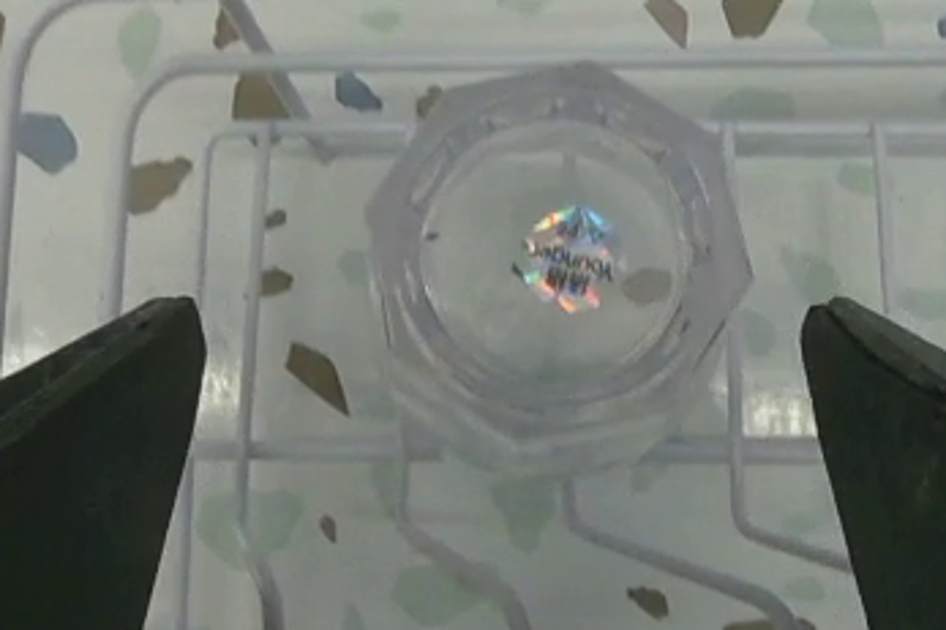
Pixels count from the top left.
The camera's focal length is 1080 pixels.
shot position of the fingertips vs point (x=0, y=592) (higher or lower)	higher
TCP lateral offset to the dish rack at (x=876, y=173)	right 3.2 inches
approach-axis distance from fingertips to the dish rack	2.7 inches
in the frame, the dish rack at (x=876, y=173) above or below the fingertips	above
